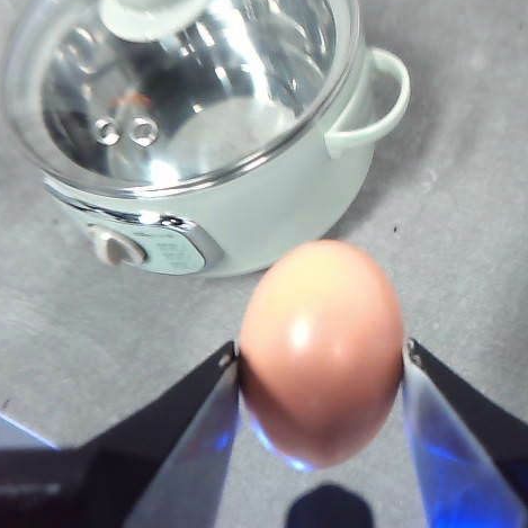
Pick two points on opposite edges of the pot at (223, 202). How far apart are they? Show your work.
True span ≈ 23.9 cm
Edges: (16, 132), (390, 132)
Apparent span = 390 − 16 = 374 px
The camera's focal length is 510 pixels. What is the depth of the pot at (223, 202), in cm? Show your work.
Distance = focal length × true span / apparent span = 510 × 23.9 / 374 = 32.6 cm
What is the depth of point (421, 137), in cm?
44.0
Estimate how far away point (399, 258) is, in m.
0.395
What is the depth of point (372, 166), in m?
0.435
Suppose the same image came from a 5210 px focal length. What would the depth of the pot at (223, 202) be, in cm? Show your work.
Distance = focal length × true span / apparent span = 5210 × 23.9 / 374 = 332.9 cm
